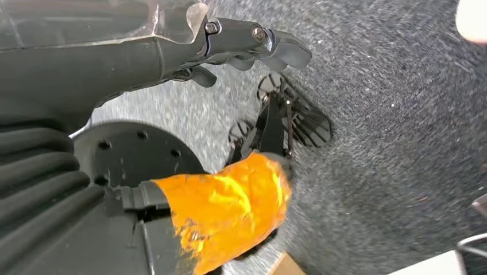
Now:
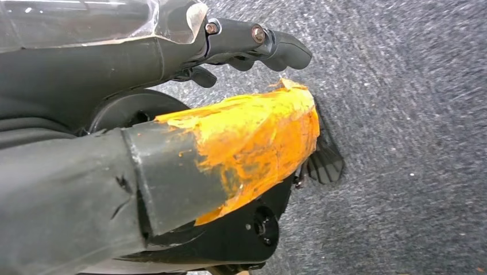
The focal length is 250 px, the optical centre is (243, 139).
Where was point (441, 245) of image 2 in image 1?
[443, 158]
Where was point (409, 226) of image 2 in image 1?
[409, 152]
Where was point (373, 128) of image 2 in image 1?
[343, 78]
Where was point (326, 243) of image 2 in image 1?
[345, 199]
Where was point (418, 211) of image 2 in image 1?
[411, 135]
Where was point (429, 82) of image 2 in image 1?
[372, 16]
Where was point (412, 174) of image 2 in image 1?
[392, 105]
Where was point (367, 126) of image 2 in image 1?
[337, 79]
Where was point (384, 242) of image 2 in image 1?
[394, 176]
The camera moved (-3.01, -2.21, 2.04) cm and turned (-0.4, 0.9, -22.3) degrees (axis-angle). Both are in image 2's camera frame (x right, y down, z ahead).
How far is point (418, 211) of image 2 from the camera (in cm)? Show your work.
Match in image 1: (411, 135)
Lens distortion: small
With the camera's turn undone = (411, 135) rotated by (0.4, -0.9, 22.3) degrees = (395, 196)
Parallax in x = 395 − 418 = -23 px
Pixels from centre = 395 − 243 = 152 px
Depth = (focal length × move right − pixels from centre × move ahead) ÷ parallax = (250 × (-3.01) − 152 × 2.04) ÷ (-23) = (-752.5 − 310.08) ÷ (-23) = -1062.58 ÷ (-23) = 46.2 cm
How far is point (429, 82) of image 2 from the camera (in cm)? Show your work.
Match in image 1: (372, 16)
Lens distortion: small
With the camera's turn undone = (372, 16) rotated by (0.4, -0.9, 22.3) degrees = (404, 72)
Parallax in x = 404 − 429 = -25 px
Pixels from centre = 404 − 243 = 161 px
Depth = (focal length × move right − pixels from centre × move ahead) ÷ parallax = (250 × (-3.01) − 161 × 2.04) ÷ (-25) = (-752.5 − 328.44) ÷ (-25) = -1080.94 ÷ (-25) = 43.2 cm
